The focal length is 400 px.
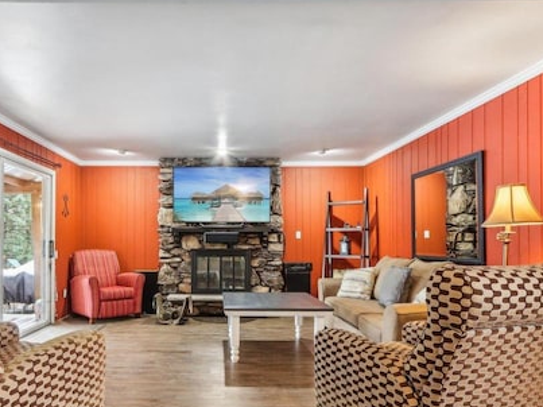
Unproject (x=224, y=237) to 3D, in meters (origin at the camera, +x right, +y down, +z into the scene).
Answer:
(-0.72, 0.52, 5.96)

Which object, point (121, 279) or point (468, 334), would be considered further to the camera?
point (121, 279)

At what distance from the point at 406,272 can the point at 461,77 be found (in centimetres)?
178

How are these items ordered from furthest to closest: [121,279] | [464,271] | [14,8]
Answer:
[121,279] > [14,8] > [464,271]

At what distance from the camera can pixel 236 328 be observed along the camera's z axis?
362cm

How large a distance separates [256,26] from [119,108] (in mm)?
1860

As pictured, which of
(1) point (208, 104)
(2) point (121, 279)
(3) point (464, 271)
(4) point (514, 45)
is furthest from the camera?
(2) point (121, 279)

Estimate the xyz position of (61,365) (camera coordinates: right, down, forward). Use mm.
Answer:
(-1024, 791, 1814)

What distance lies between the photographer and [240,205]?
6.06 m

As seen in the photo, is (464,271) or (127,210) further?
(127,210)

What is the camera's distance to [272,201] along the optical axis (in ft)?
20.4

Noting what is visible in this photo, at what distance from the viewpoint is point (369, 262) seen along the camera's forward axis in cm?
615

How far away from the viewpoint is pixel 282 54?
2.81 metres

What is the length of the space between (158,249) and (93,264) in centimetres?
101

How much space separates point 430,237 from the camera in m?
4.45

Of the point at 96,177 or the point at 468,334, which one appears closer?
the point at 468,334

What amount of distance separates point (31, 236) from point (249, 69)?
144 inches

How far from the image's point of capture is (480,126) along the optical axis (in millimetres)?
3827

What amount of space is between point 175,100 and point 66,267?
3.25m

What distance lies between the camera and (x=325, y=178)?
663 cm

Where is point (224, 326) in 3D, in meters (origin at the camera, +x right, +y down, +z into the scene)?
(-0.61, 1.59, 5.05)

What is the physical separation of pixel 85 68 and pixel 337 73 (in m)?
1.85

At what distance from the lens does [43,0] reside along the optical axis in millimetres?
1831
